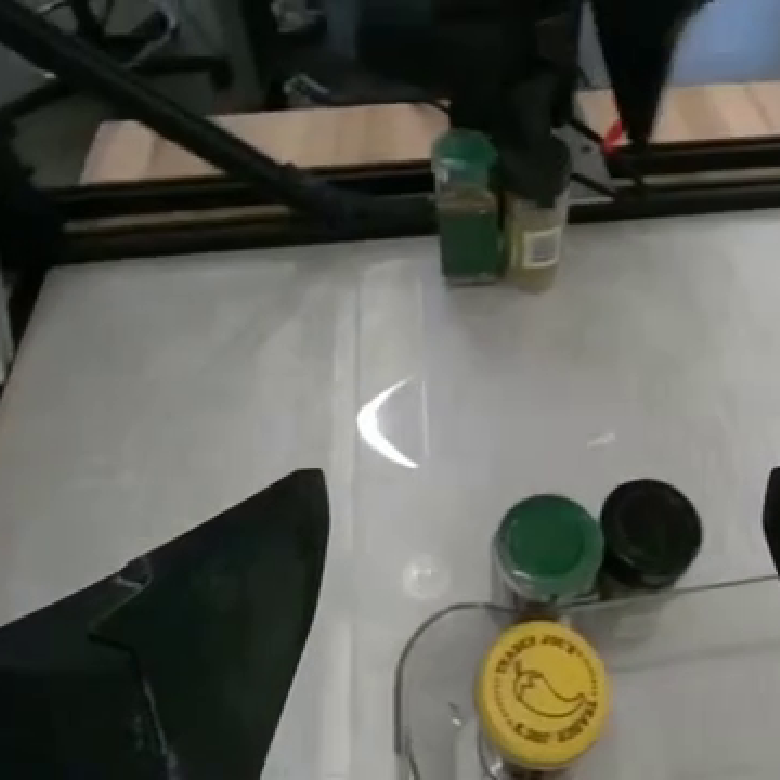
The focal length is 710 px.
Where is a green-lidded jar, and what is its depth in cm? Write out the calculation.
Pixel: (547, 549)
Edges: (492, 551), (603, 551)
Apparent span = 603 - 492 = 111 px
Actual span: about 4.5 cm
Depth = focal length * actual span / apparent span = 710 * 4.5 / 111 = 28.8 cm
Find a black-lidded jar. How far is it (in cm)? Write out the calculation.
Pixel: (651, 527)
Edges: (652, 479), (652, 590)
Apparent span = 590 - 479 = 111 px
Actual span: about 4.7 cm
Depth = focal length * actual span / apparent span = 710 * 4.7 / 111 = 30.1 cm
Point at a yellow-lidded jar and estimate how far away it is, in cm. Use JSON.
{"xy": [540, 692], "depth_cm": 25.1}
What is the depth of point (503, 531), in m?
0.296
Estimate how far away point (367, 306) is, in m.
0.517
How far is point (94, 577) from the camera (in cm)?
39.4
